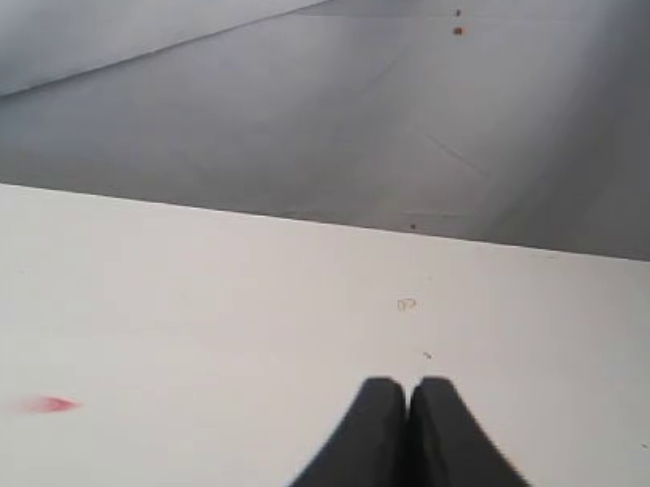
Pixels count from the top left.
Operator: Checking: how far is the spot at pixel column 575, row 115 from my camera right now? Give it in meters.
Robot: 0.950 m.
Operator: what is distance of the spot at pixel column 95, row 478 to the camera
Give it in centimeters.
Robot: 41.1 cm.
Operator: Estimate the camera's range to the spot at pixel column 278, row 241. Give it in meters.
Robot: 0.681 m.
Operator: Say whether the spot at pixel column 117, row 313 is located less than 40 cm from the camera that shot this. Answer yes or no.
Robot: No.
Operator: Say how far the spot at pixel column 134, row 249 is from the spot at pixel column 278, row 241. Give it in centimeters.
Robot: 11.7 cm.
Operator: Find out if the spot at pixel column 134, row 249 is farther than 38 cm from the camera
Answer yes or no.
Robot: Yes.
